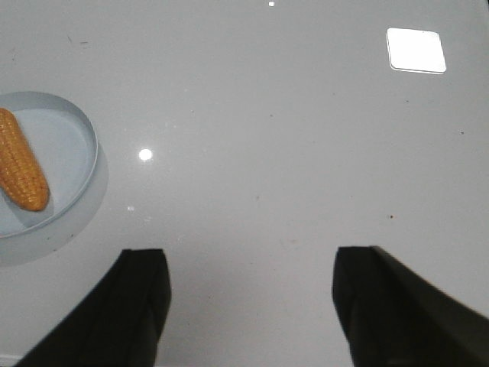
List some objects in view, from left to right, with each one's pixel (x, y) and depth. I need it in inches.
1. orange corn cob: [22, 178], 15.0 in
2. light blue plate: [63, 139], 17.5 in

